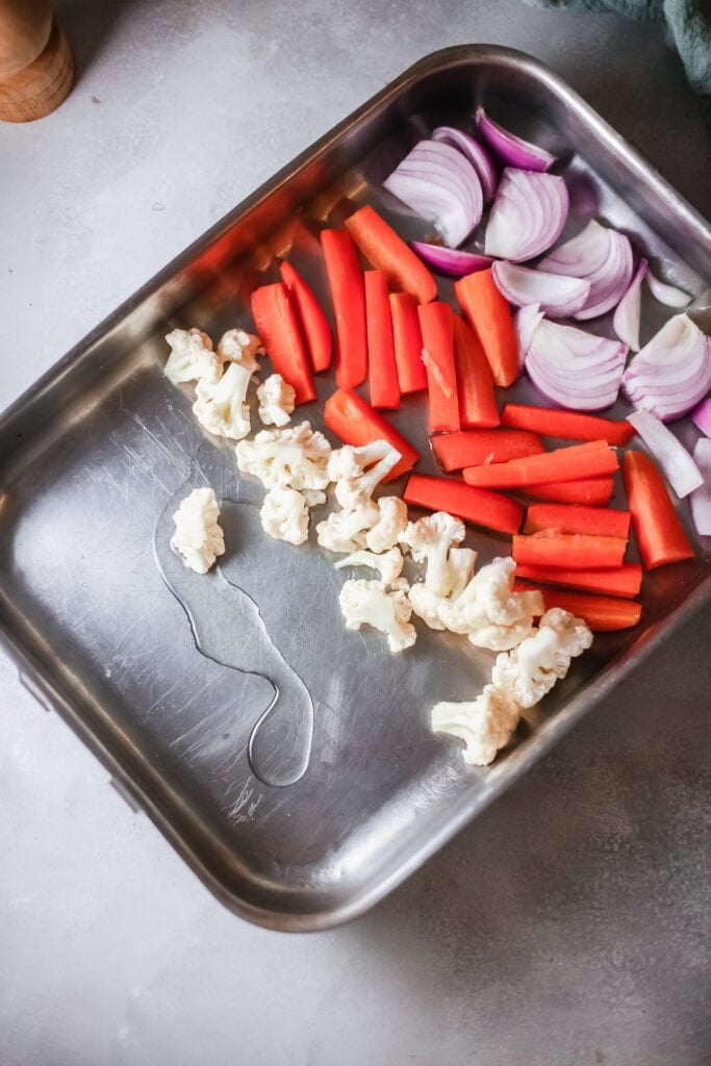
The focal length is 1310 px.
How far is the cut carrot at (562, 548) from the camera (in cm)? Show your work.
Edge pixels: (512, 546), (625, 557)
Physical size ≈ 5.1 cm
Apparent size = √((625 - 512)² + (557 - 546)²) = 114 px
Depth = focal length · physical size / apparent size = 1310 · 5.1 / 114 = 58.6 cm
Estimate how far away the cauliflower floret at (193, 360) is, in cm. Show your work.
Edge pixels: (164, 368), (222, 368)
Physical size ≈ 2.7 cm
Apparent size = 222 - 164 = 58 px
Depth = focal length · physical size / apparent size = 1310 · 2.7 / 58 = 61.0 cm
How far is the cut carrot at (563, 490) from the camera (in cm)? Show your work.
Edge pixels: (523, 493), (614, 481)
Physical size ≈ 4.2 cm
Apparent size = √((614 - 523)² + (493 - 481)²) = 92 px
Depth = focal length · physical size / apparent size = 1310 · 4.2 / 92 = 59.8 cm
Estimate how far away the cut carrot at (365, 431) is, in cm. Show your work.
Edge pixels: (329, 398), (408, 471)
Physical size ≈ 5.0 cm
Apparent size = √((408 - 329)² + (471 - 398)²) = 108 px
Depth = focal length · physical size / apparent size = 1310 · 5.0 / 108 = 60.6 cm
